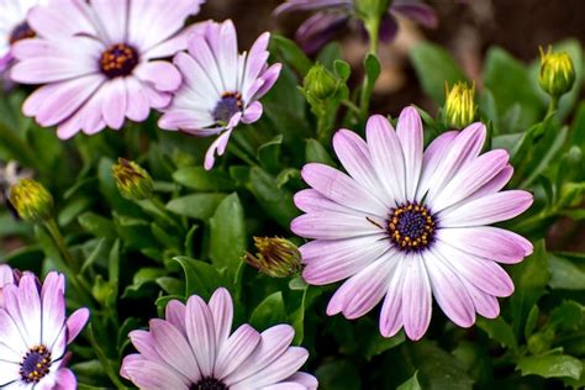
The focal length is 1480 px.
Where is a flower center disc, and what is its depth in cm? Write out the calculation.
Pixel: (411, 227)
Opposite edges: (399, 206), (423, 248)
Apparent size = √((423 − 399)² + (248 − 206)²) = 48 px
Physical size ≈ 1.3 cm
Distance from the camera = focal length × physical size ÷ apparent size = 1480 × 1.3 ÷ 48 = 40.1 cm
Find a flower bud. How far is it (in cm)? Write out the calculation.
Pixel: (275, 257)
Opposite edges: (246, 253), (300, 263)
Apparent size = √((300 − 246)² + (263 − 253)²) = 55 px
Physical size ≈ 1.4 cm
Distance from the camera = focal length × physical size ÷ apparent size = 1480 × 1.4 ÷ 55 = 37.7 cm
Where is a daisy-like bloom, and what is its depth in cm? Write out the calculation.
Pixel: (412, 224)
Opposite edges: (296, 204), (531, 246)
Apparent size = √((531 − 296)² + (246 − 204)²) = 239 px
Physical size ≈ 6.3 cm
Distance from the camera = focal length × physical size ÷ apparent size = 1480 × 6.3 ÷ 239 = 39.0 cm
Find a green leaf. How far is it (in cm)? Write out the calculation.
Pixel: (227, 235)
Opposite edges: (227, 270), (230, 195)
Apparent size = √((230 − 227)² + (270 − 195)²) = 75 px
Physical size ≈ 2.2 cm
Distance from the camera = focal length × physical size ÷ apparent size = 1480 × 2.2 ÷ 75 = 43.4 cm
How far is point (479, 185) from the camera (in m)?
0.391
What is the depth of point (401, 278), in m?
0.392
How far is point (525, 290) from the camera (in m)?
0.434
